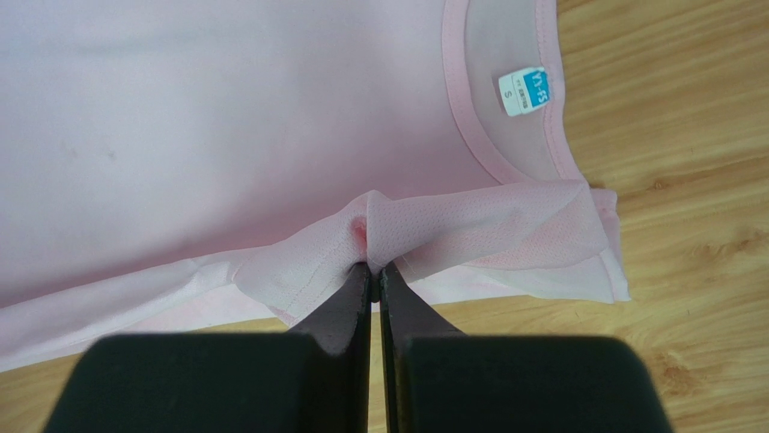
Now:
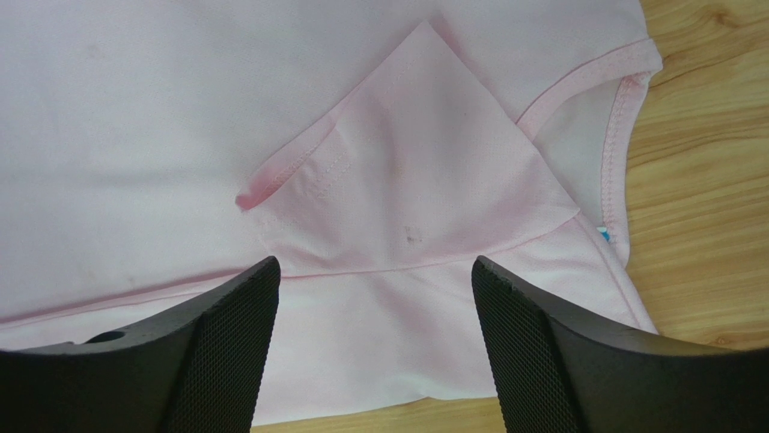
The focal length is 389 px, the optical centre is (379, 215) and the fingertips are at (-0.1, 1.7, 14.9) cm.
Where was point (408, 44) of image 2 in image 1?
out of view
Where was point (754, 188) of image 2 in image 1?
[669, 27]
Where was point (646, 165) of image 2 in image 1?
[574, 9]
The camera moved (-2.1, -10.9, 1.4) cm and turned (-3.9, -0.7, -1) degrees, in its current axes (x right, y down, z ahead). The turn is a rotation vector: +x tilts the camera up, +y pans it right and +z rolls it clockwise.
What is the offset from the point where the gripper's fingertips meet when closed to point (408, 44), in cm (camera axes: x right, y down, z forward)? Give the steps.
Same point in image 1: out of view, so can't triangulate
Depth ≈ 19.9 cm
Right of the camera = (x − centre x) × depth / focal length = (408 − 379) × 19.9 / 389 = 1.5 cm
Down from the camera = (y − centre y) × depth / focal length = (44 − 215) × 19.9 / 389 = -8.7 cm
From the fingertips = (right, down, depth) − fingertips = (1.5, -8.7, 19.9) − (-0.1, 1.7, 14.9) = (1.6, -10.4, 5.0) cm
Between the fingers? no
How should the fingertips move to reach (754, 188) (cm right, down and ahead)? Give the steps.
Same point in image 1: (669, 27)
Lens distortion: small
With the camera's turn undone = (669, 27) rotated by (3.9, 0.7, 1) degrees = (691, -3)
Disparity in y = -3 − 188 = -191 px
Pixels from centre = -3 − 215 = -218 px
Depth = (focal length × move down − pixels from centre × move ahead) / disparity = (389 × (-10.9) − (-218) × 1.4) / (-191) = (-4240.1 − (-305.2)) / (-191) = -3934.9 / (-191) = 20.6 cm
Right of the camera ≈ 20.1 cm
Down from the camera ≈ -1.4 cm
From the fingertips = (right, down, depth) − fingertips = (20.1, -1.4, 20.6) − (-0.1, 1.7, 14.9) = (20.2, -3.1, 5.7) cm
Between the fingers? no
